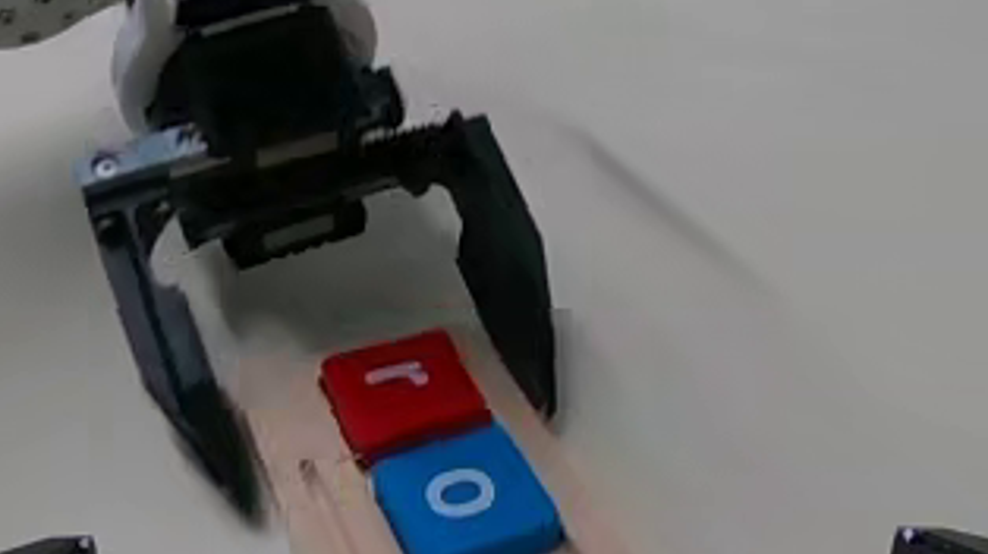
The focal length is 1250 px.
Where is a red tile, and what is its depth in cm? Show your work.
Position in the image: (401, 395)
Edge pixels: (335, 414), (466, 372)
Apparent span = √((466 − 335)² + (414 − 372)²) = 138 px
Physical span ≈ 3.2 cm
Distance = focal length × physical span ÷ apparent span = 1250 × 3.2 ÷ 138 = 29.0 cm
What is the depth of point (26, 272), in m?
0.36
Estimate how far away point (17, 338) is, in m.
0.34
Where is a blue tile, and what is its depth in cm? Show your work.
Position in the image: (464, 498)
Edge pixels: (394, 530), (537, 482)
Apparent span = √((537 − 394)² + (530 − 482)²) = 151 px
Physical span ≈ 3.1 cm
Distance = focal length × physical span ÷ apparent span = 1250 × 3.1 ÷ 151 = 25.7 cm
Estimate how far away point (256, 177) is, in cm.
29.7
